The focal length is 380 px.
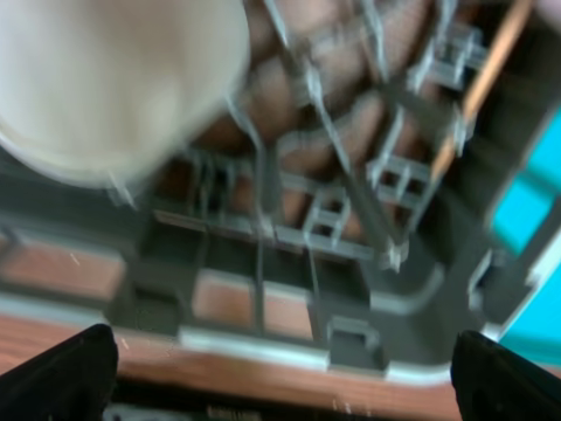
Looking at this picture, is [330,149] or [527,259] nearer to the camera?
[527,259]

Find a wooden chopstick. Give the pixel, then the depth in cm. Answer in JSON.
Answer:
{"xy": [485, 87], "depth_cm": 18.6}

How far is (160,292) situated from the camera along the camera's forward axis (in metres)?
0.16

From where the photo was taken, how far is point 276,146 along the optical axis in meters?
0.21

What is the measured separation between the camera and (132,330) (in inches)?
5.83

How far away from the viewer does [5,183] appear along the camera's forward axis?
7.49 inches

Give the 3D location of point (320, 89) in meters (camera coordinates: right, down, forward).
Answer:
(0.022, -0.065, 0.203)

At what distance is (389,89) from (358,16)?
0.04 m

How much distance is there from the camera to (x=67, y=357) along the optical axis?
75 mm

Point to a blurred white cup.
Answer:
(87,81)

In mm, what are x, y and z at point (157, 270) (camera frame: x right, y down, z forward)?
(-56, 28, 174)

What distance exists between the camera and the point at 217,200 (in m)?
0.21

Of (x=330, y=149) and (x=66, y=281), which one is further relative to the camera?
(x=66, y=281)

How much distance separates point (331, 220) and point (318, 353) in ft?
0.29

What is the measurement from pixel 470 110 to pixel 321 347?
0.456 feet

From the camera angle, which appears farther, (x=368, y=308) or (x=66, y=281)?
(x=66, y=281)

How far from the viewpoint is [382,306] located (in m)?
0.20

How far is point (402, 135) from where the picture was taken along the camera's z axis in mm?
214

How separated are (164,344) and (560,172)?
25.1 cm
